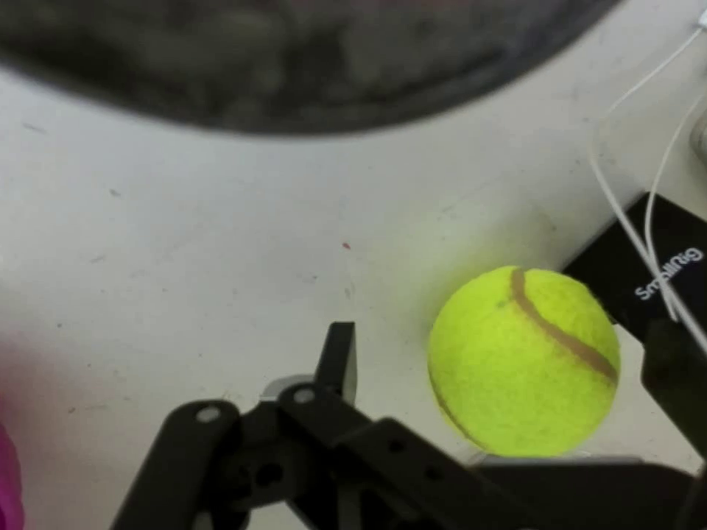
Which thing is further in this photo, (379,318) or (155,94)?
(379,318)

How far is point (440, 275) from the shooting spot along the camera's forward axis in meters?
0.184

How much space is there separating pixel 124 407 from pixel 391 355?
3.44 inches

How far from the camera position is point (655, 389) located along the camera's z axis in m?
0.148

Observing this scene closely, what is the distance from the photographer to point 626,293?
179mm

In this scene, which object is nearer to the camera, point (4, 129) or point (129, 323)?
point (4, 129)

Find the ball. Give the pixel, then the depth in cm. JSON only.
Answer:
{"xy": [525, 361], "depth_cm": 15.4}

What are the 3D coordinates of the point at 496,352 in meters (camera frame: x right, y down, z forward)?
(0.042, 0.026, 0.156)

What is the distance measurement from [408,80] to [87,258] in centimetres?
11.4

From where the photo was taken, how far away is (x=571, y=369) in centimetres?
15.4

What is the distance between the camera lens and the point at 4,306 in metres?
0.139

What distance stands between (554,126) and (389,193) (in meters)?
0.058

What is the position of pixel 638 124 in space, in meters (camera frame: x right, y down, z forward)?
(0.098, -0.048, 0.177)

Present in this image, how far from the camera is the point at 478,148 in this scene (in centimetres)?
16.1

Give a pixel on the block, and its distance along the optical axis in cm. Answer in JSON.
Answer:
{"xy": [700, 273], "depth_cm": 16.4}

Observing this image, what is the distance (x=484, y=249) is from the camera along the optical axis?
0.184 m

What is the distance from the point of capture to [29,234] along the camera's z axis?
0.431 ft

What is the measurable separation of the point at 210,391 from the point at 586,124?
14.9 cm
